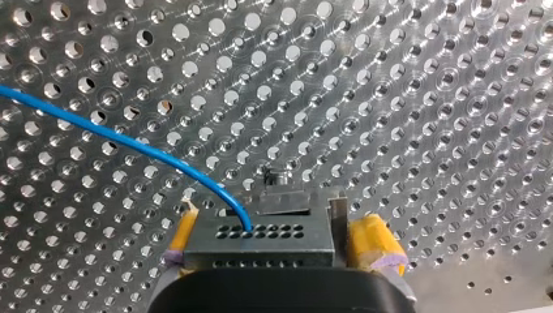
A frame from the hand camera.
Q: I'm checking: the connector located at (261,235) further than 30 centimeters from the camera? (Y/N)
A: N
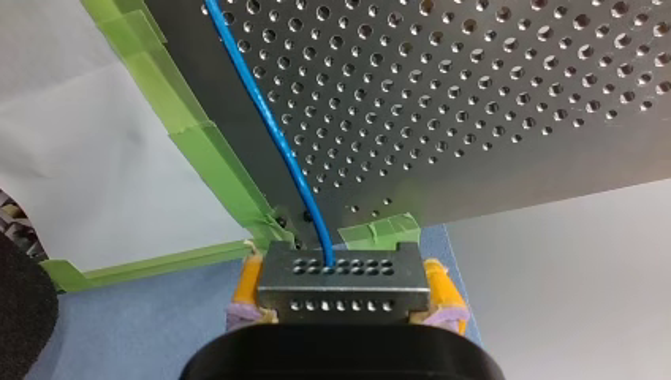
Q: I'm checking: pixel (572,230) further than 100 centimeters from the camera? (Y/N)
A: N
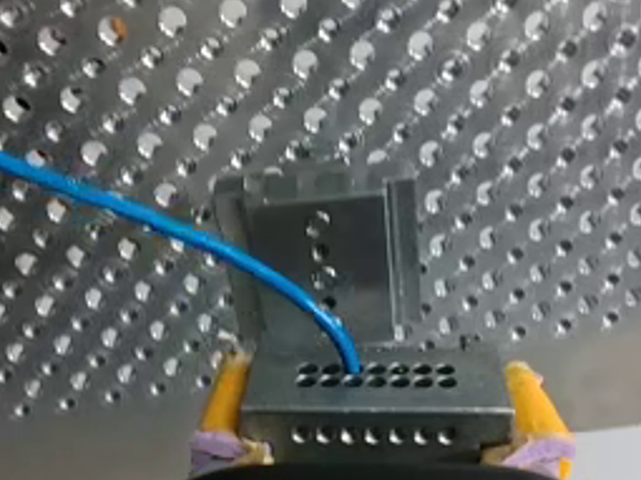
Q: I'm checking: the small metal connector located at (373,410) further than 6 centimeters from the camera? (Y/N)
A: Y
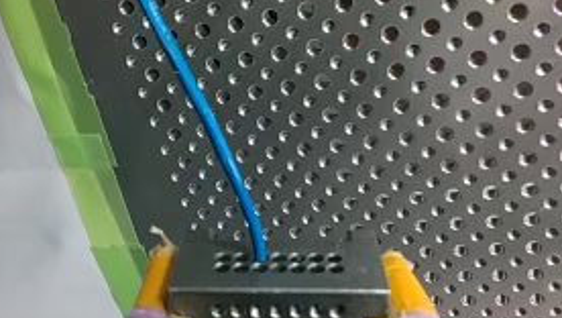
Q: I'm checking: pixel (510,186) further than 74 centimeters from the camera? (Y/N)
A: N
